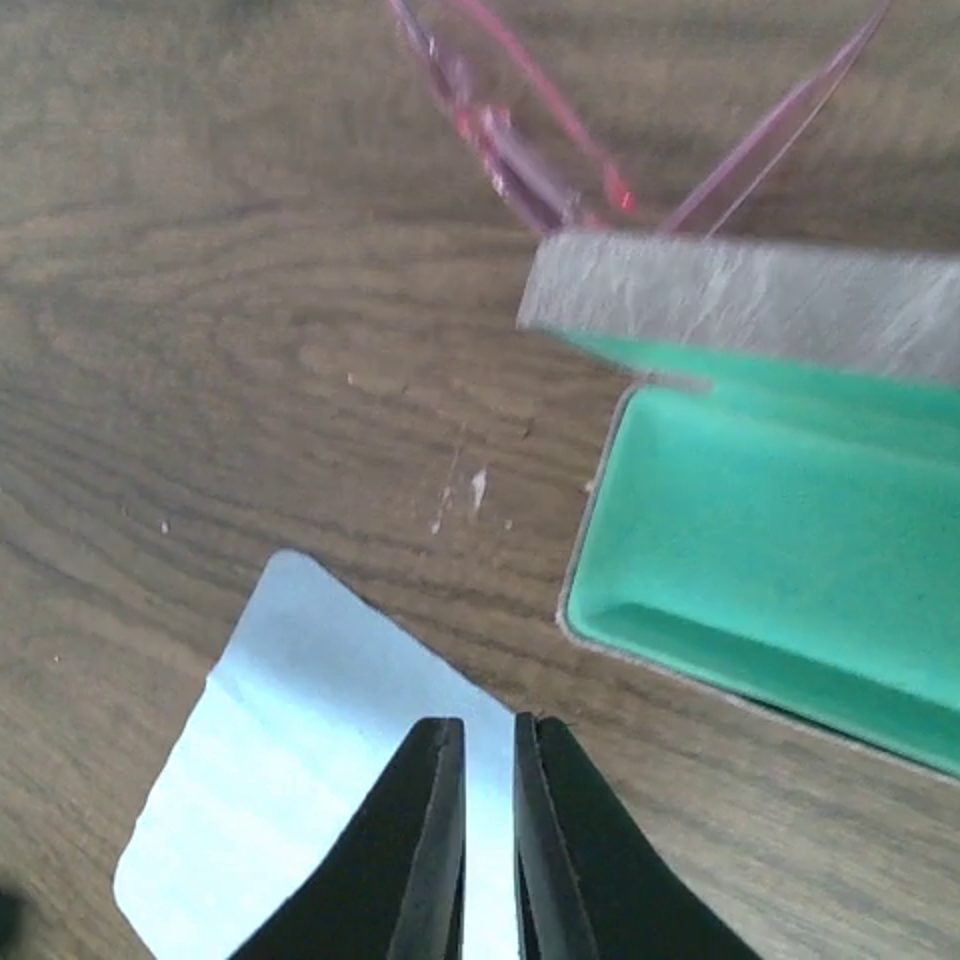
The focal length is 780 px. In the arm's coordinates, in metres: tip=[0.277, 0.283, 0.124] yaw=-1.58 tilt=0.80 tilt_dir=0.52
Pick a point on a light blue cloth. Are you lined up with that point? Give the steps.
Light blue cloth: pixel (321, 685)
Spot straight below the gripper: (694, 713)
Error right in the picture ≈ -0.113 m
Error up in the picture ≈ 0.005 m
Picture right, in the arm's axes = (cos(yaw), sin(yaw)) = (cos(-1.58), sin(-1.58)) = (-0.009, -1.000)
Picture up, in the arm's axes = (-sin(yaw), cos(yaw)) = (1.000, -0.009)
Move = error right · picture right + error up · picture up = -0.113 · (-0.009, -1.000) + 0.005 · (1.000, -0.009) = (0.006, 0.113) m
Goal = tip + move = (0.277, 0.283) + (0.006, 0.113) = (0.283, 0.396) m
Distance to move = √(0.006² + 0.113²) = 0.113 m
Lined up (within 0.02 m)? 0.113 ≥ 0.02, so no
